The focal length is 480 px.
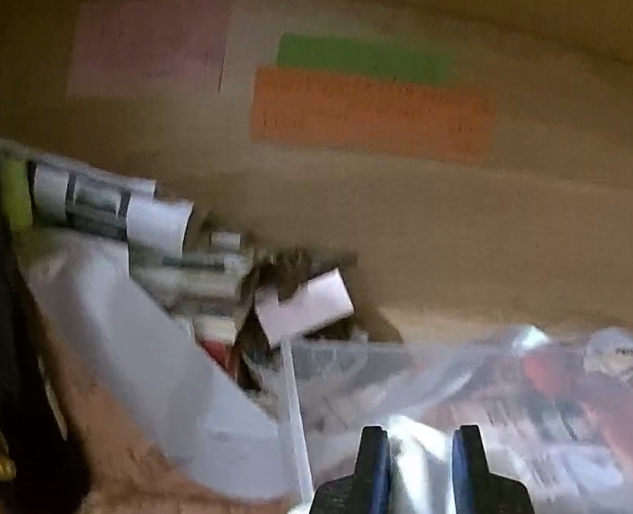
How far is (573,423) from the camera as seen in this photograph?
1.155ft

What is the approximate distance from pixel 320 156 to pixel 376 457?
12.79 inches

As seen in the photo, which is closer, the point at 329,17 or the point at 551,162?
the point at 329,17

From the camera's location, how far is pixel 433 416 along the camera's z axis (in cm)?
35.4

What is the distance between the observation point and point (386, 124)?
1.270ft

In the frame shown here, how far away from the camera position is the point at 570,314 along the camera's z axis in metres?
0.45

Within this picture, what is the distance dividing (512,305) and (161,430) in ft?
1.13

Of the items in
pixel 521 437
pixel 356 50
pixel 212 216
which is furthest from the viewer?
pixel 212 216

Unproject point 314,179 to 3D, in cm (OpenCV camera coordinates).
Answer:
(-0.3, -6.6, 40.4)

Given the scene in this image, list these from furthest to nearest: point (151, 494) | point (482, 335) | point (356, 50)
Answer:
point (482, 335), point (356, 50), point (151, 494)

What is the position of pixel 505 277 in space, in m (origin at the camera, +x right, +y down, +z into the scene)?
(0.181, 0.018, 0.433)

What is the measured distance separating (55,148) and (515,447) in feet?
1.55

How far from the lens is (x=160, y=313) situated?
299 millimetres

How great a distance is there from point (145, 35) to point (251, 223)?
0.640 ft

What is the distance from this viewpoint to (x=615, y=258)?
1.391 feet

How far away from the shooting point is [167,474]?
0.24 m

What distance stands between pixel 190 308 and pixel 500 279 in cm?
28.8

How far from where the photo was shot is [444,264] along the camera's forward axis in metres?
0.43

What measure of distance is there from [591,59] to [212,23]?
1.089 feet

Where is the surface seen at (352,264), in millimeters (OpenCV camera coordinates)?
(33, 7, 428)

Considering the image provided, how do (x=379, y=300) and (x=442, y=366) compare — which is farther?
(x=379, y=300)

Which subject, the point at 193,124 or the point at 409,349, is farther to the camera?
the point at 193,124

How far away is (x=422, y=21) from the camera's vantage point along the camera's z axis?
0.36m
